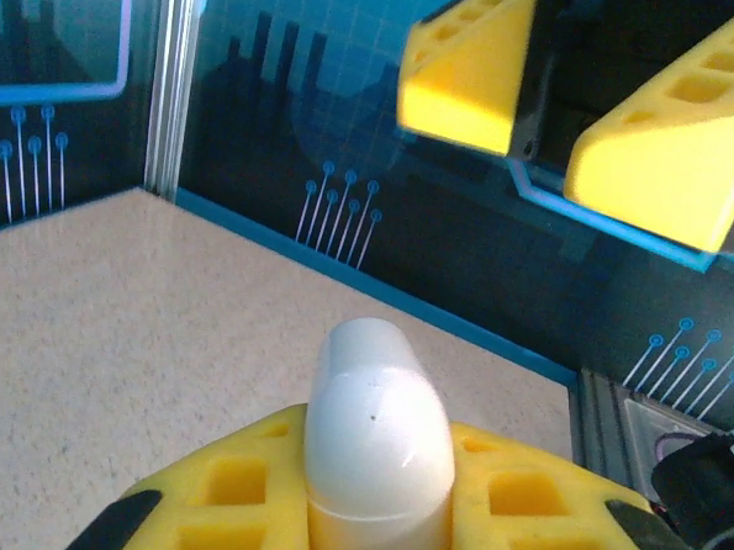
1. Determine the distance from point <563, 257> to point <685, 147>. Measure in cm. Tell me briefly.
Roughly 58.6 cm in a straight line.
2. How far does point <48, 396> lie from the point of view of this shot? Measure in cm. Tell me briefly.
40.1 cm from the camera.
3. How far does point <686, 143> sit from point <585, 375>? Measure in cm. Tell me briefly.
About 65.7 cm, straight-line.
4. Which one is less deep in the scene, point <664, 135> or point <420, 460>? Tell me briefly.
That would be point <420, 460>.
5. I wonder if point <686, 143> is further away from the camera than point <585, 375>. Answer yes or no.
No.
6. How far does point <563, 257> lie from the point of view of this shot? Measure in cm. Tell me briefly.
Somewhere near 64.2 cm.
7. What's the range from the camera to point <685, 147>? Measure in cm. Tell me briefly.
The camera is 9.2 cm from point <685, 147>.
